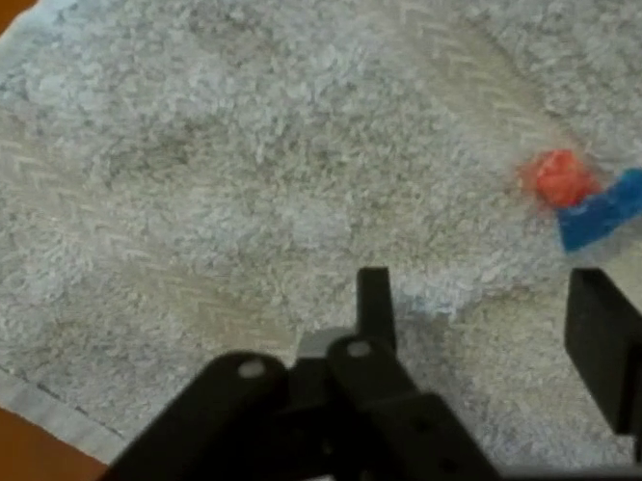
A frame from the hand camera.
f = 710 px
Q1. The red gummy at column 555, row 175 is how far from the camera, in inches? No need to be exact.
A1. About 7 inches.

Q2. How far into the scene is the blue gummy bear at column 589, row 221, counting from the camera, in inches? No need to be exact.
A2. Somewhere near 7 inches.

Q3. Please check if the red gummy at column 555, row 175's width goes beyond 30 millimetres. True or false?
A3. False.

